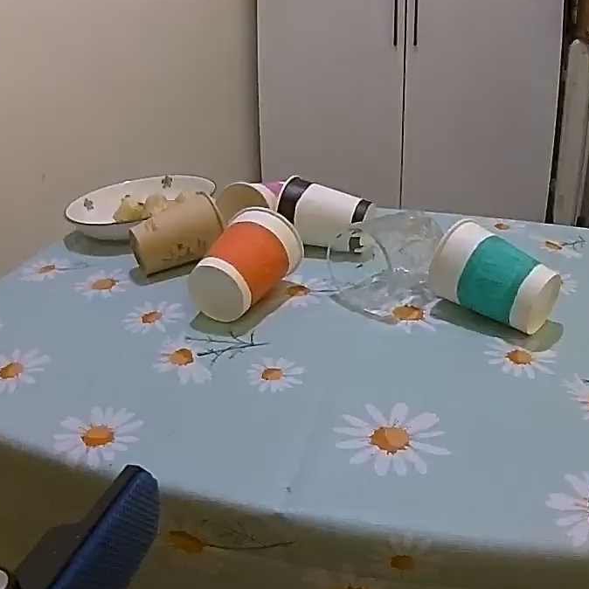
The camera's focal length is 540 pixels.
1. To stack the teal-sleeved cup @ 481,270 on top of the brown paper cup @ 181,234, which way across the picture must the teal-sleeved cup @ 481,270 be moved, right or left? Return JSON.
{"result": "left"}
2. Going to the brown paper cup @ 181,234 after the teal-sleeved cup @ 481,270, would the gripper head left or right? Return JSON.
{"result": "left"}
